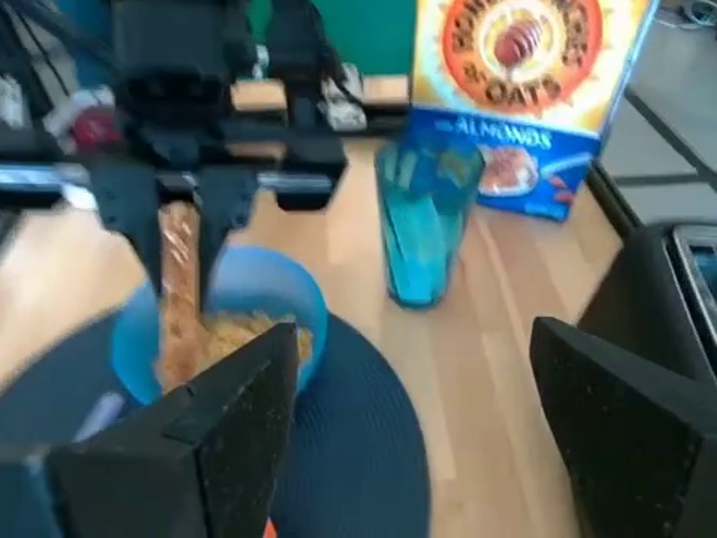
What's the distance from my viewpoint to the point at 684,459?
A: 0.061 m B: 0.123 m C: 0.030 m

A

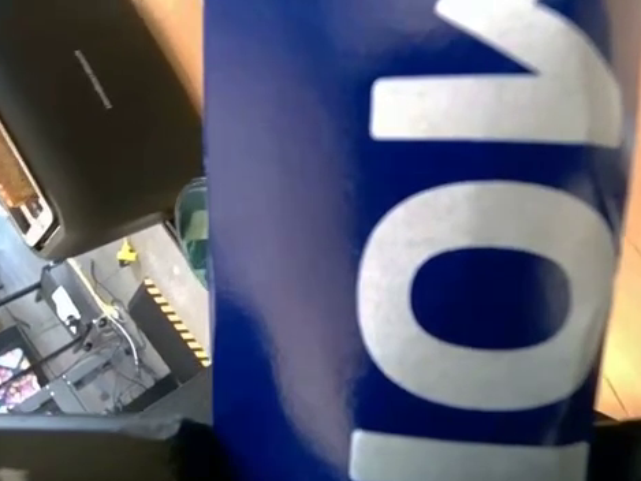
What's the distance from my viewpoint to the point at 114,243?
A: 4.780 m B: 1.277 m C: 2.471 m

C

